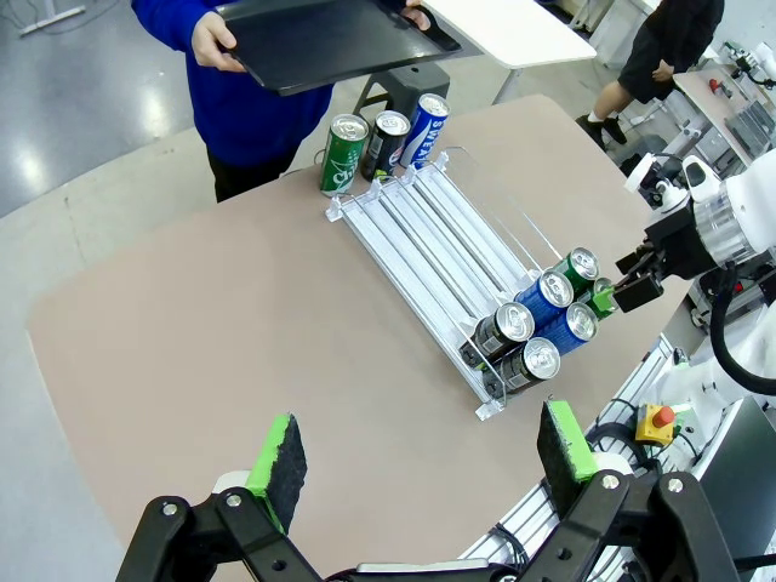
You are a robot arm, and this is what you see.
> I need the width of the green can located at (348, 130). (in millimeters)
50 mm
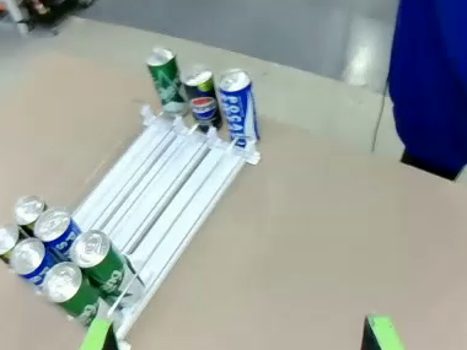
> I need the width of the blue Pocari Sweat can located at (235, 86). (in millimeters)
48 mm
